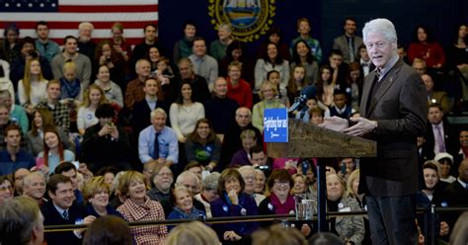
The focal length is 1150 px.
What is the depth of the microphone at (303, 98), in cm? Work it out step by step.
Edges: (288, 109), (316, 89)
Physical size parallel to the image plane ≈ 19.9 cm
Size in pixels = sqrt((316 - 288)^2 + (109 - 89)^2) = 34 px
Distance from the camera = focal length * physical size / size in pixels = 1150 * 19.9 / 34 = 673.1 cm
